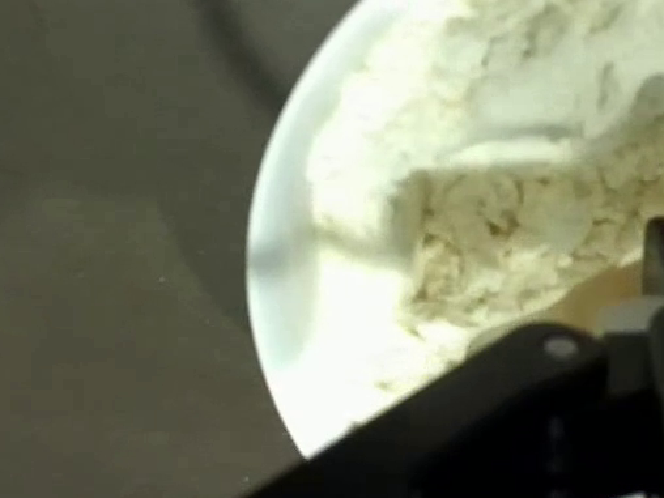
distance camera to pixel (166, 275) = 269 millimetres
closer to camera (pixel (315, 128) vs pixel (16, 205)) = pixel (315, 128)
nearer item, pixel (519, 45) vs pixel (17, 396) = pixel (519, 45)
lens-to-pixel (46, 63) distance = 246 millimetres
